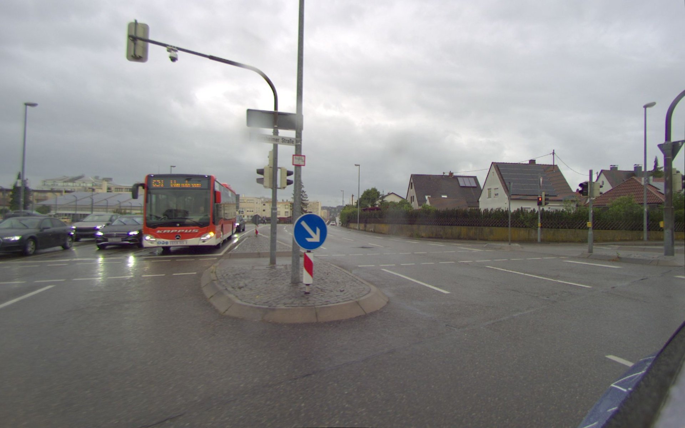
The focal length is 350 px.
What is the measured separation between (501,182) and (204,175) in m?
41.5

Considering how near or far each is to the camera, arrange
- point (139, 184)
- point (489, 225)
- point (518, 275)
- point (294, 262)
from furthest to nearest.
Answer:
point (489, 225) > point (139, 184) > point (294, 262) > point (518, 275)

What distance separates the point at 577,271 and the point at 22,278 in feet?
43.3

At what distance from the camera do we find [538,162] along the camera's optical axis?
157 ft

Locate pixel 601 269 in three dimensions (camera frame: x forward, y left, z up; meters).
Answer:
(8.94, -6.65, -1.45)

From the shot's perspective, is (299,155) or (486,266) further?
(486,266)

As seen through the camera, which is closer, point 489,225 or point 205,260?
point 205,260

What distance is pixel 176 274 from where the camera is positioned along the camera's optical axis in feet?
27.8

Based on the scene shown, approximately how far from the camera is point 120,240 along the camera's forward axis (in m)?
15.4

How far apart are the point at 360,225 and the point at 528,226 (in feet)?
76.5

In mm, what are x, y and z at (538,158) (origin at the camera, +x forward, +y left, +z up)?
(47976, -27139, 6676)

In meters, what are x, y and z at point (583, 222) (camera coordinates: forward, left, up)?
(22.00, -15.26, -0.74)

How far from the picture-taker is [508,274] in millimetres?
8480

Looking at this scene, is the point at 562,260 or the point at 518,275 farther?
the point at 562,260

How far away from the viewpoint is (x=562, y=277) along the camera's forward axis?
8.11 meters

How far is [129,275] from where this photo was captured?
8.40 metres

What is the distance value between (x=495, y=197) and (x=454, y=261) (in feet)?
132

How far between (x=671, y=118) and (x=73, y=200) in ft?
120

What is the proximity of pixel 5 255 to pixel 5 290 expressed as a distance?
29.0 feet

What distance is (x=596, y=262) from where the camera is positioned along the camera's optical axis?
10.4 meters

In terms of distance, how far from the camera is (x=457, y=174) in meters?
68.5

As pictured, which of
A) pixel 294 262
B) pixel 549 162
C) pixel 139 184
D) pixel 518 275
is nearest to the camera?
pixel 518 275

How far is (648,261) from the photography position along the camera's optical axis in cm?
1038
